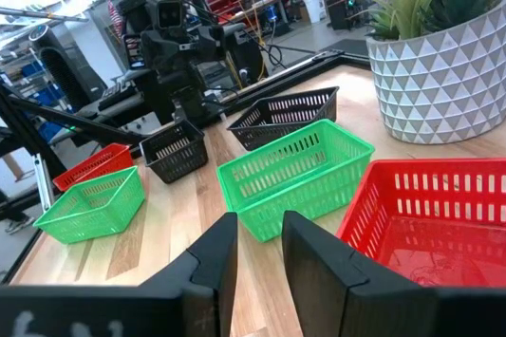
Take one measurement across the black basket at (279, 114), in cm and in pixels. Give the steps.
Actual size ≈ 17.3 cm
Edge pixels: (233, 132), (335, 96)
Size in the image = √((335 - 233)² + (132 - 96)²) = 108 px
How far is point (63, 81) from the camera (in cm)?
173.6
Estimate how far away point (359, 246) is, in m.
0.249
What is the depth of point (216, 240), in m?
0.080
